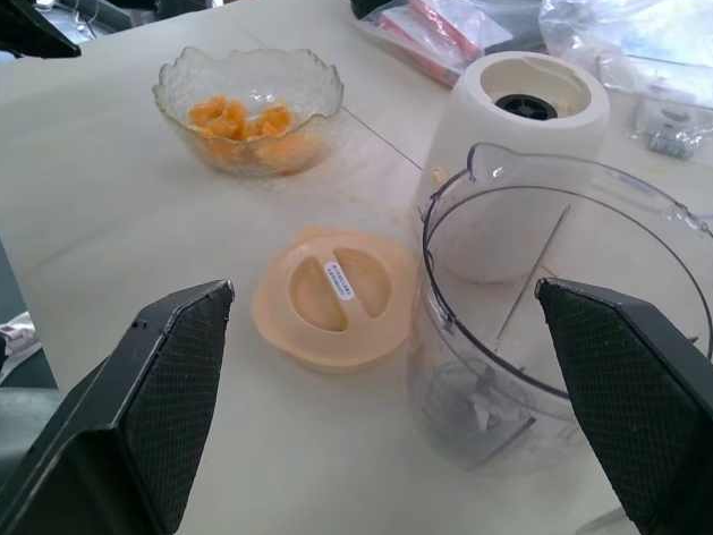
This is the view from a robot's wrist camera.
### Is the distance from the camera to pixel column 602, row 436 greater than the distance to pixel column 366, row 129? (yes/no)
No.

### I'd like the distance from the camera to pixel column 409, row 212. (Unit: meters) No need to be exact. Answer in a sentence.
From the viewpoint of this photo, pixel column 409, row 212 is 0.42 m away.

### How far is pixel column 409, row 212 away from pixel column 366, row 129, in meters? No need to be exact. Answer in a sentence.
The segment joining pixel column 409, row 212 and pixel column 366, row 129 has a length of 0.13 m.

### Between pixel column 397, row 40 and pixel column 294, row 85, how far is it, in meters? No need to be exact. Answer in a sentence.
The 3D distance between pixel column 294, row 85 and pixel column 397, row 40 comes to 0.17 m.

